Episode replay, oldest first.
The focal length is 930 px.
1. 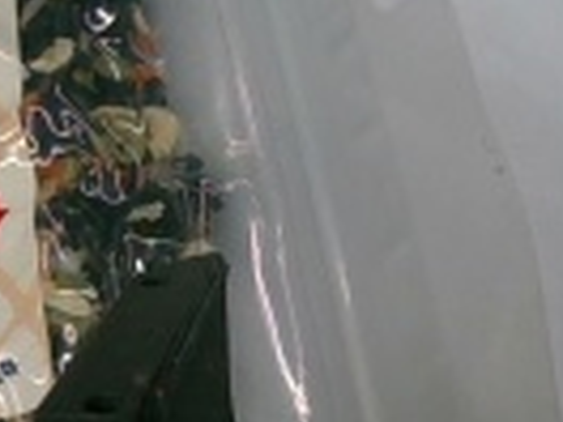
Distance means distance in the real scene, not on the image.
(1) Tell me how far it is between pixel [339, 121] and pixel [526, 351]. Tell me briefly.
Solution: It comes to 0.056 meters.
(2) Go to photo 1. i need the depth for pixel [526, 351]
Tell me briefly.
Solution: Around 0.142 meters.
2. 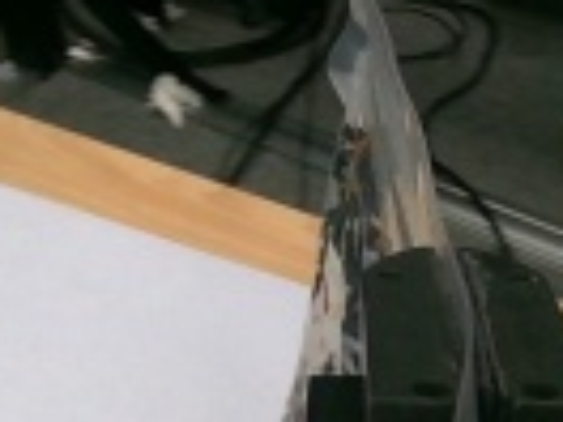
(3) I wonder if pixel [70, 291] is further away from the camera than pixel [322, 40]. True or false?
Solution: False
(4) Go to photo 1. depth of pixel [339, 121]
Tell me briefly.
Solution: Maybe 0.172 meters.
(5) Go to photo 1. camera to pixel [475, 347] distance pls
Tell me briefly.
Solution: 0.145 meters, roughly.
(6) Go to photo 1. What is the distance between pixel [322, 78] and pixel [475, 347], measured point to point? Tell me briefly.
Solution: The distance is about 0.062 meters.
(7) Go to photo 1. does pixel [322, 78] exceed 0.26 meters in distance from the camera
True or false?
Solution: False
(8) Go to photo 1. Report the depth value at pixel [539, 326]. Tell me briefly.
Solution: Maybe 0.144 meters.
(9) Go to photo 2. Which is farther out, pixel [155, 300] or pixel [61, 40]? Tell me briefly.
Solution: Farther: pixel [61, 40]
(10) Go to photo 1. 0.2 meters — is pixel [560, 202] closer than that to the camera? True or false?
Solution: True
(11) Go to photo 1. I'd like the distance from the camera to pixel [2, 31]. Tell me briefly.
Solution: It's 0.177 meters away.
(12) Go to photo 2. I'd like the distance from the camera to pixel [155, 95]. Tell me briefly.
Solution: 1.658 meters from the camera.
